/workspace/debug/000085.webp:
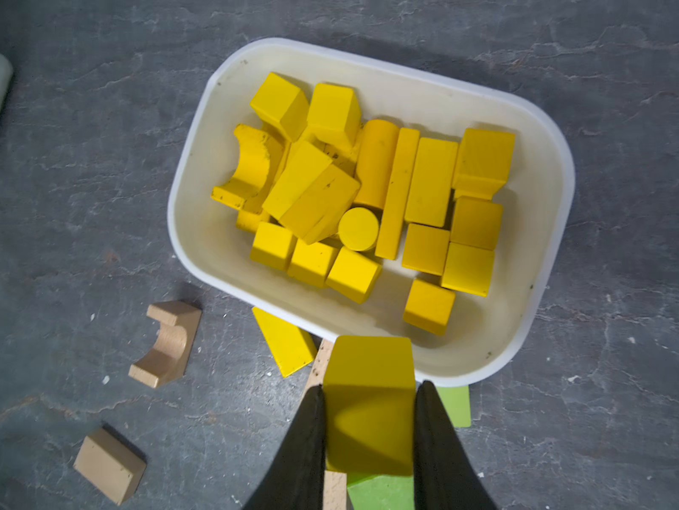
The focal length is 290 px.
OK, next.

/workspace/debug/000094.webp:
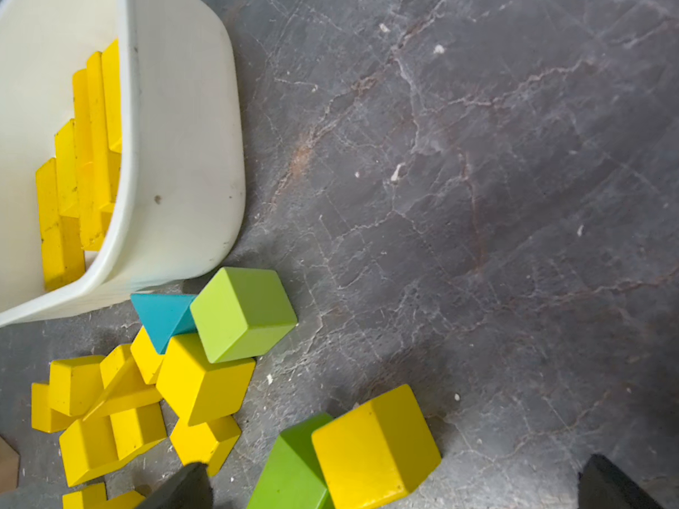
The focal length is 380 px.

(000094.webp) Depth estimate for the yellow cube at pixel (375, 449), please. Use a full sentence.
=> The camera is separated from the yellow cube at pixel (375, 449) by 0.123 m.
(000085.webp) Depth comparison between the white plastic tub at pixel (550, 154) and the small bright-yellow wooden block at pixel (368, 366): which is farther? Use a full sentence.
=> Between the white plastic tub at pixel (550, 154) and the small bright-yellow wooden block at pixel (368, 366), the one lying at greater depth is the white plastic tub.
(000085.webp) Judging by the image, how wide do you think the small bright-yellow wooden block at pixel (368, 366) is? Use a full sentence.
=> The real width of the small bright-yellow wooden block at pixel (368, 366) is roughly 0.026 m.
